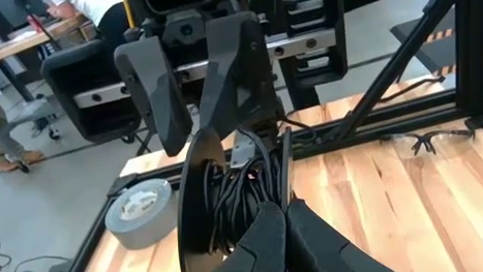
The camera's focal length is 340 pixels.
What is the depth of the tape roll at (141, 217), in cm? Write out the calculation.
Physical size ≈ 12.4 cm
Edge pixels: (115, 237), (172, 192)
Apparent size = sqrt((172 - 115)^2 + (237 - 192)^2) = 73 px
Distance = focal length * physical size / apparent size = 340 * 12.4 / 73 = 57.8 cm
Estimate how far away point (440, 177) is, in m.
0.501
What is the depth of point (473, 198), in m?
0.453
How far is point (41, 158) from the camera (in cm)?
311.2
